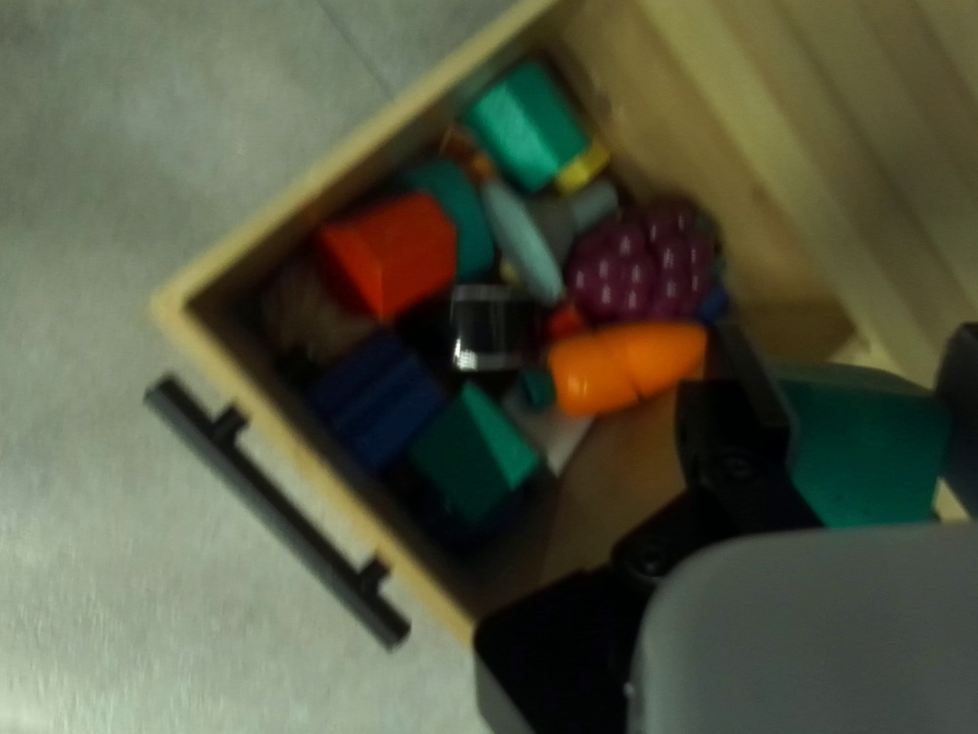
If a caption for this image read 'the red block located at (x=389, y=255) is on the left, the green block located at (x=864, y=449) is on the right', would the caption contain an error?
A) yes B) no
B
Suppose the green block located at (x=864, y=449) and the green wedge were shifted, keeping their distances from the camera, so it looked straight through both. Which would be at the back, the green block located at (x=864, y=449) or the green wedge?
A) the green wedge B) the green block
A
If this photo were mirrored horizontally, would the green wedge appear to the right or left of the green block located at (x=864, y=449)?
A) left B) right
B
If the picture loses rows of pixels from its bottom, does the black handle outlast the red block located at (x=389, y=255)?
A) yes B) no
B
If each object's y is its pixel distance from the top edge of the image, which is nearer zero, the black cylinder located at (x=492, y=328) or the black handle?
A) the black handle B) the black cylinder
B
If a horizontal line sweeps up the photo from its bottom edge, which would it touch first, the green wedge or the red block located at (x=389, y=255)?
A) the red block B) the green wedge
B
